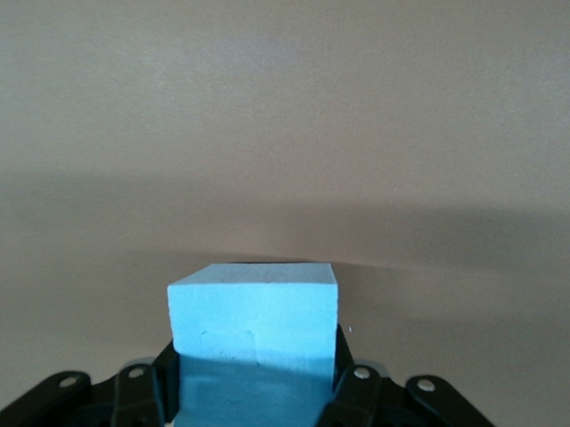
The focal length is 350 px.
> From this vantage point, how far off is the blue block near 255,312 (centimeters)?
Around 12.4 centimeters.
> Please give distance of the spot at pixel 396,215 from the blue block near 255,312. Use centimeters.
roughly 9.6 centimeters
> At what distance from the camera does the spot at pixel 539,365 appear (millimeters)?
I'd say 187 millimeters.
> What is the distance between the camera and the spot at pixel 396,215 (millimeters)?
I'd say 181 millimeters.
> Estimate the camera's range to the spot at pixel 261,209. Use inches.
That's 7.4 inches.
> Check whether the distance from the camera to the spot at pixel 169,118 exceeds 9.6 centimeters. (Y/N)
Y
